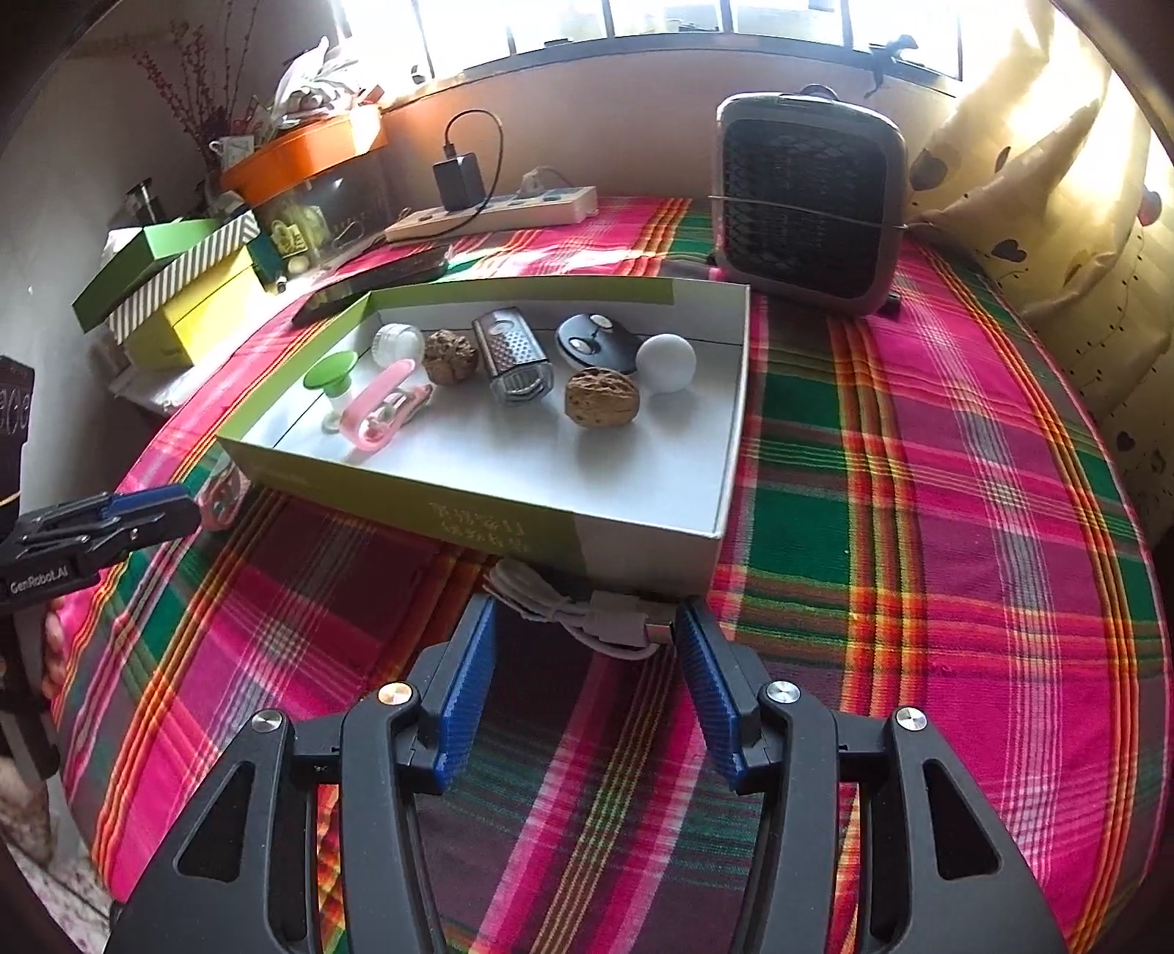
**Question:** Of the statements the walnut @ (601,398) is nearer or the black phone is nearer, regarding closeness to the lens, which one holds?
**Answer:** The walnut is nearer.

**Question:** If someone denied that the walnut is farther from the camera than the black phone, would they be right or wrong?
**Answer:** Right.

